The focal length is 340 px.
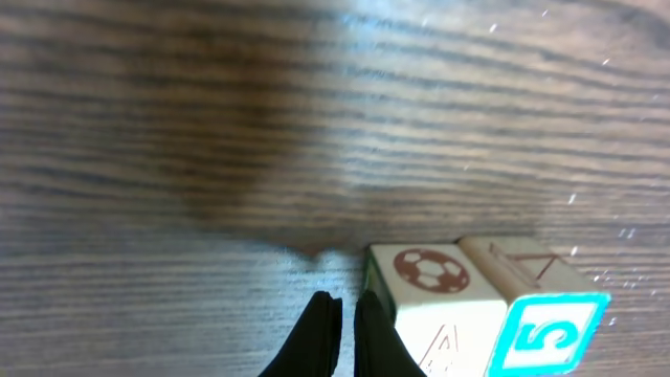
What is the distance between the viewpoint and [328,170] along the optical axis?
0.096m

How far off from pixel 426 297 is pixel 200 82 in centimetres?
7.7

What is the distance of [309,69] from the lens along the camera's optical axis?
0.279 ft

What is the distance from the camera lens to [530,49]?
0.091 metres

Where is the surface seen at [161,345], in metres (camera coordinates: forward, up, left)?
(0.111, -0.051, 0.057)

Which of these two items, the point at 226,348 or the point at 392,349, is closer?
the point at 392,349

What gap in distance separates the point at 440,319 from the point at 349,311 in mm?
41

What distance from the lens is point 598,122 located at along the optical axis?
0.338 feet

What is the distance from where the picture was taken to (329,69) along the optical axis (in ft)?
0.281

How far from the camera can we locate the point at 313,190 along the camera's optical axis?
0.098 m

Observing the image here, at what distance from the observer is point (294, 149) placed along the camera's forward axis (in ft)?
0.303

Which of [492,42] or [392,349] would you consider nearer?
[392,349]

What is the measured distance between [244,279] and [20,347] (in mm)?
71

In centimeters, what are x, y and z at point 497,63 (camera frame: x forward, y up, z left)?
(9.1, 3.4, -4.4)

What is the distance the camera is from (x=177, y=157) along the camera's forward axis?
3.48 inches

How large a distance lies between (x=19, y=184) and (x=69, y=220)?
0.014 metres

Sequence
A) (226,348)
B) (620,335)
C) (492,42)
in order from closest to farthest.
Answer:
1. (492,42)
2. (226,348)
3. (620,335)
